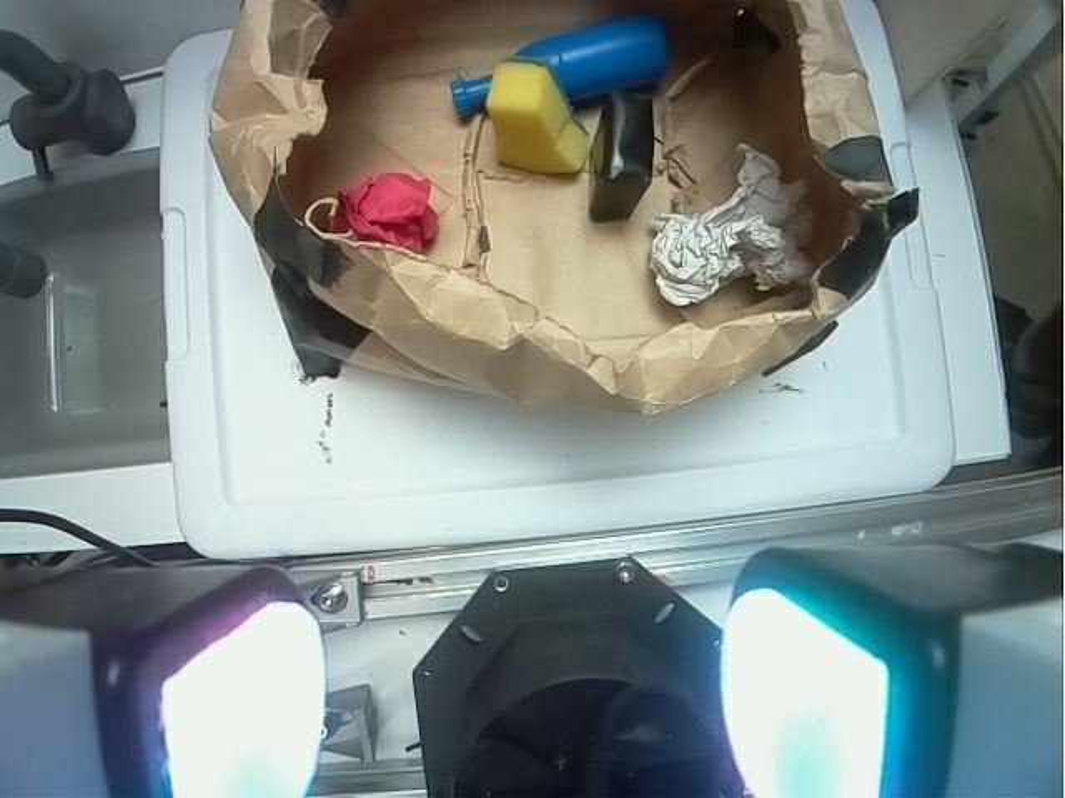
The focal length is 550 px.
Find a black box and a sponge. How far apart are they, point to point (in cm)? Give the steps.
Black box: pixel (623, 155), depth ~ 24.0 cm
Sponge: pixel (534, 120), depth ~ 24.3 cm
Offset across the image ~ 4.3 cm
Depth offset = 24.3 - 24.0 = 0.3 cm
Straight-line distance = sqrt(offset across the image**2 + depth offset**2) = sqrt(4.3**2 + 0.3**2) = 4.3 cm
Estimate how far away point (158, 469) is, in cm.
27.8
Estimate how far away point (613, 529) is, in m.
0.27
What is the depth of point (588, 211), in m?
0.28
